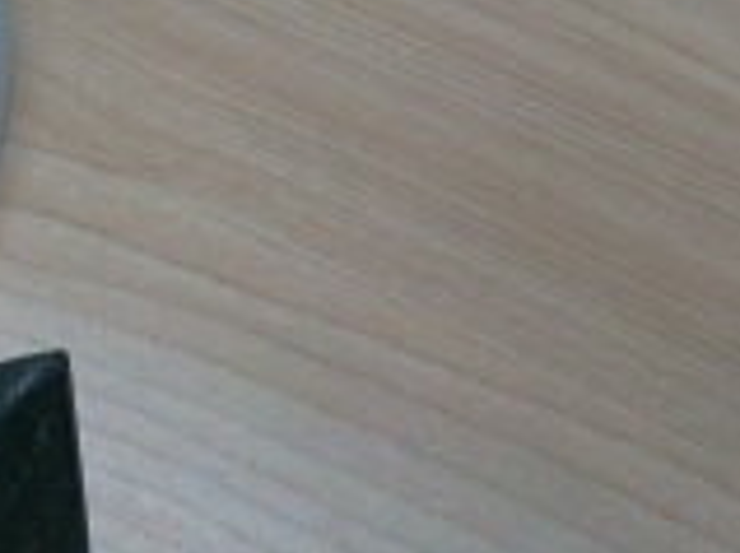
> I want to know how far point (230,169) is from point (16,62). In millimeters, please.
52
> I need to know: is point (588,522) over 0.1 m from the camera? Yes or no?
Yes
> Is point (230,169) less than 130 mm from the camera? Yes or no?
No
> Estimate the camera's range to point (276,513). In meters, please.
0.157
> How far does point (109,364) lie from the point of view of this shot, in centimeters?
17.1
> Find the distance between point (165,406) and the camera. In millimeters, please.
167
